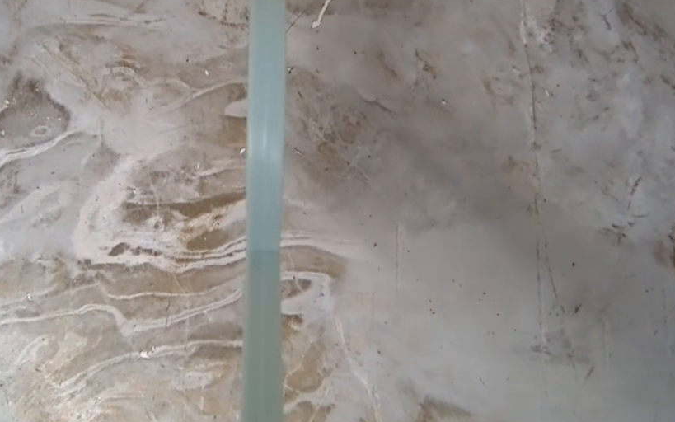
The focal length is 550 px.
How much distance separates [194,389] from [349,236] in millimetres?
102

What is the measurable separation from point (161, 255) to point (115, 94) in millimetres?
77

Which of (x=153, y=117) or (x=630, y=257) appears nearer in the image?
(x=153, y=117)

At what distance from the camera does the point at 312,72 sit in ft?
0.901

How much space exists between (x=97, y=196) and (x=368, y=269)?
136 millimetres

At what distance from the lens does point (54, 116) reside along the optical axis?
252 mm

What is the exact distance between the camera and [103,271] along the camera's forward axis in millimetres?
256

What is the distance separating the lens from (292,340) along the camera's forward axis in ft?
0.889

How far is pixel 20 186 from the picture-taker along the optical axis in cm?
24.9

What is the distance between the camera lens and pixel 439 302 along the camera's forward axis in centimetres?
28.5

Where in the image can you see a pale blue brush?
[266, 128]

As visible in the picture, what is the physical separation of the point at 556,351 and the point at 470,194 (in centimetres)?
8.3

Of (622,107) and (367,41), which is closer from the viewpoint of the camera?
(367,41)

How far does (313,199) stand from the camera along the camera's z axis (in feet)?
0.900

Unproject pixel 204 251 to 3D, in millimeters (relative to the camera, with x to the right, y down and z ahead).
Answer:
(-66, 18, 265)

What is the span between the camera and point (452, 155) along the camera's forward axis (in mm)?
287

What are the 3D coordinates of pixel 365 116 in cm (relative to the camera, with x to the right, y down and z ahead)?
(1.2, -4.4, 28.0)
